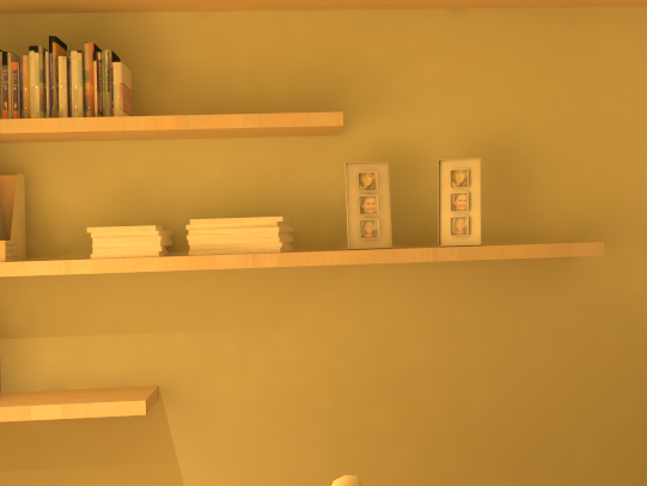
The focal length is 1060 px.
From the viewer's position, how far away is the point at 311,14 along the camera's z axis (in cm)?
335

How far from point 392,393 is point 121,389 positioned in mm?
833

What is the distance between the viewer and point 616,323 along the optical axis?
3.38m

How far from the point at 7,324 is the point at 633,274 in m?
1.97

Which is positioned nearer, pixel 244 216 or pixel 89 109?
pixel 89 109

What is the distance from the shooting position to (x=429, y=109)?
11.0 ft

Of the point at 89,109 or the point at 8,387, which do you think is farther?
the point at 8,387

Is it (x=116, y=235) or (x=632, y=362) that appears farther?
(x=632, y=362)

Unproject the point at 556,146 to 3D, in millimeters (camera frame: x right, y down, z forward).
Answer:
(752, -310, 3372)

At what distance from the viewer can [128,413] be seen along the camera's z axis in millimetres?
3037

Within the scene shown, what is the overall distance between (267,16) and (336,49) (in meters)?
0.24

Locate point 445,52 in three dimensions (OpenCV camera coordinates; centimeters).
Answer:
(39, -61, 336)

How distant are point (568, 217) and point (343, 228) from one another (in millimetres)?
726

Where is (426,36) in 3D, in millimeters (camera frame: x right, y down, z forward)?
(329, -661, 3358)

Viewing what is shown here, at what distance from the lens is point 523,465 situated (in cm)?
338

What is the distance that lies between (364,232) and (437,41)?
0.68 metres

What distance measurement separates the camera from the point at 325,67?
3349 mm

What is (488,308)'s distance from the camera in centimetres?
337

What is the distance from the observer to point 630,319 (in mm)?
3382

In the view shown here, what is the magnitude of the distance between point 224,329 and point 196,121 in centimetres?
69

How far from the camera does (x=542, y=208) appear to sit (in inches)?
133
